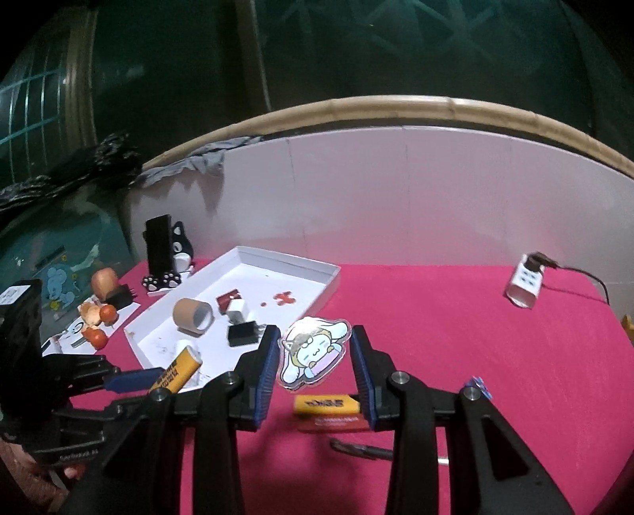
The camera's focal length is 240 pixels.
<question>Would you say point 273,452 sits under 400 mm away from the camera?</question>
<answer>yes</answer>
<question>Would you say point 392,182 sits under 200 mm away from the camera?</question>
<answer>no</answer>
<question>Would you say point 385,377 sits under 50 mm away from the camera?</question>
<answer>no</answer>
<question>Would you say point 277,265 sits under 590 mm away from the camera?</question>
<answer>yes</answer>
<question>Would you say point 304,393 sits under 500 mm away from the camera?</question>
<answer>yes</answer>
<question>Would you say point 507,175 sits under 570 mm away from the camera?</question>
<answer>yes</answer>
